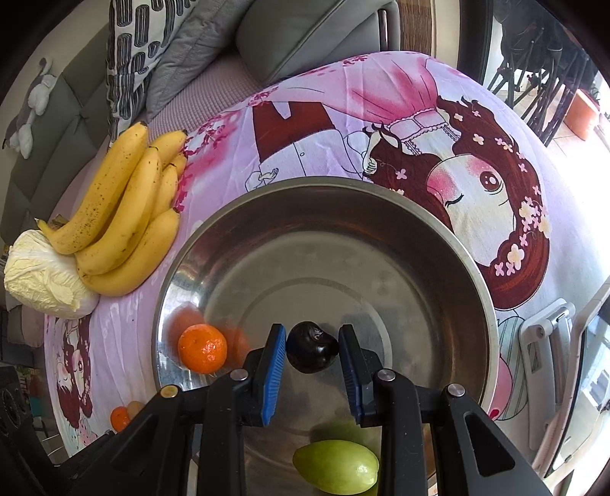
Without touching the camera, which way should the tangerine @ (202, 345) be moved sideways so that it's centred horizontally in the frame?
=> right
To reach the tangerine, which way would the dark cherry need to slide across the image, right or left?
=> left
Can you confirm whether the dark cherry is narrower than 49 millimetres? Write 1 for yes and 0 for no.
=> 1
